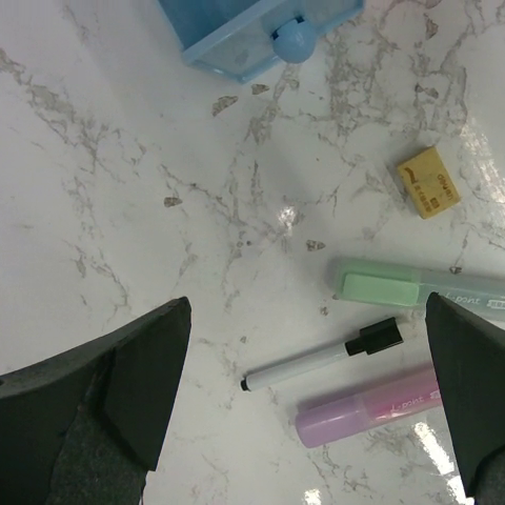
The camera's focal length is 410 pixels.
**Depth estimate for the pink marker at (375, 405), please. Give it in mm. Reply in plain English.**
From where the picture was taken, the pink marker at (375, 405) is about 249 millimetres away.

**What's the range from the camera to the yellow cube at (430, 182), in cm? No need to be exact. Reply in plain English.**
The camera is separated from the yellow cube at (430, 182) by 21 centimetres.

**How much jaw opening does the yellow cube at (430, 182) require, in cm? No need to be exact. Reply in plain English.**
A gripper closing on the yellow cube at (430, 182) needs an opening of about 2 centimetres.

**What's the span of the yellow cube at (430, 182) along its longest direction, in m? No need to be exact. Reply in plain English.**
Taking its longest dimension, the yellow cube at (430, 182) measures about 0.03 metres.

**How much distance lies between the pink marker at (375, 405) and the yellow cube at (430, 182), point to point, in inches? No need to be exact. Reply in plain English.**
The distance of the pink marker at (375, 405) from the yellow cube at (430, 182) is about 5 inches.

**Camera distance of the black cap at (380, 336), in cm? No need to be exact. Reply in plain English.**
The black cap at (380, 336) appears at a camera distance of 24 centimetres.

